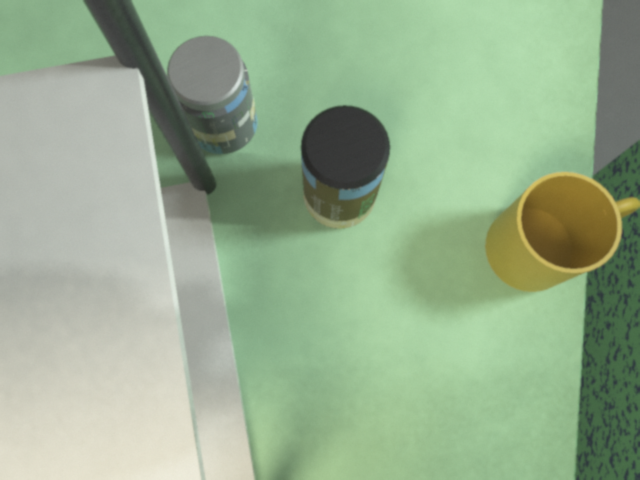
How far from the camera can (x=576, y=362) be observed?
55.1 centimetres

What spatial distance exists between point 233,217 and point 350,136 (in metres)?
0.16

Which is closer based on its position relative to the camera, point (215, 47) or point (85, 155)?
point (85, 155)

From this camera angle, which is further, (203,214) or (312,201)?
(203,214)

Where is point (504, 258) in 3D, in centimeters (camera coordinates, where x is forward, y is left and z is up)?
(52.9, -15.3, -1.5)

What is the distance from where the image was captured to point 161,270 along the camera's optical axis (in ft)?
1.08

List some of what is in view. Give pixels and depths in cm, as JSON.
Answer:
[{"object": "jar", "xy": [214, 93], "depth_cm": 49.1}]

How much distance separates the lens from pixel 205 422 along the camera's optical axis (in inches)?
20.67

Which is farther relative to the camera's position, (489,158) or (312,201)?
(489,158)

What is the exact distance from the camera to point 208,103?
1.610 feet

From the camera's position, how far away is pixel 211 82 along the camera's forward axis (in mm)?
493

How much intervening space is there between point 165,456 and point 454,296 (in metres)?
0.33

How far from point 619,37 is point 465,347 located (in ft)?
4.02

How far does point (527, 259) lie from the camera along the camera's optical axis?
49.0cm

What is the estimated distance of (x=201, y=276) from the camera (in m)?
0.55

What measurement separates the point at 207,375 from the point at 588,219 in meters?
0.34

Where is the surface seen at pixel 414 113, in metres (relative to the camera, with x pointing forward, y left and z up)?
(0.603, -0.089, 0.119)

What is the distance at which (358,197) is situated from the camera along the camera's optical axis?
19.15 inches
